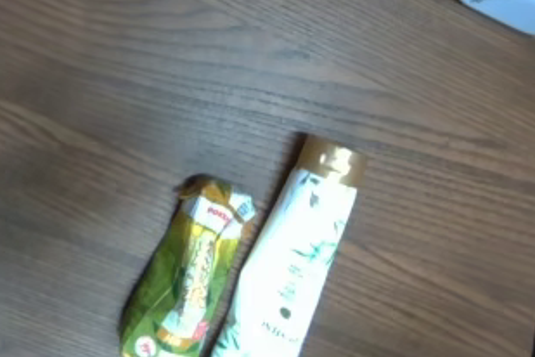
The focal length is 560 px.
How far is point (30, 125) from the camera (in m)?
0.40
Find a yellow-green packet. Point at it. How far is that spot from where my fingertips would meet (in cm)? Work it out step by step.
Where the fingertips would meet: pixel (225, 322), depth ≈ 9.5 cm
Yellow-green packet: pixel (175, 300), depth ≈ 37.8 cm
Forward = object depth − fingertip depth = 37.8 − 9.5 = 28.3 cm
Right of the fingertips ≈ -3.6 cm
Down from the fingertips ≈ 8.5 cm
Distance = √(forward² + right² + down²) = √(28.3² + (-3.6)² + 8.5²) = 29.8 cm
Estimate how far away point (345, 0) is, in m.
0.44
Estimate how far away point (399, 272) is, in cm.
45.7
